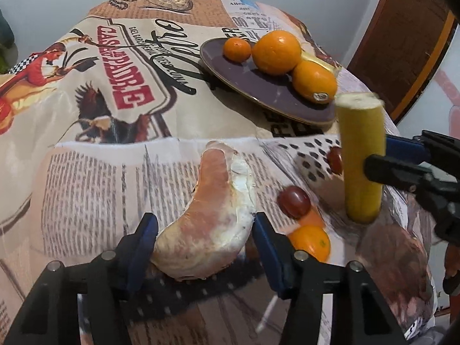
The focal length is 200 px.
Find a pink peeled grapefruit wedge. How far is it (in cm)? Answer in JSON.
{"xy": [209, 216], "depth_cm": 10.7}
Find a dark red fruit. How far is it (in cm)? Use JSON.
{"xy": [294, 202], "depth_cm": 13.1}
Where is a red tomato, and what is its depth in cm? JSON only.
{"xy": [336, 160], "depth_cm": 16.7}
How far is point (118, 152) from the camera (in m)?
0.144
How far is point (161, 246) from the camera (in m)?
0.100
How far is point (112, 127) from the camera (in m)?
0.152
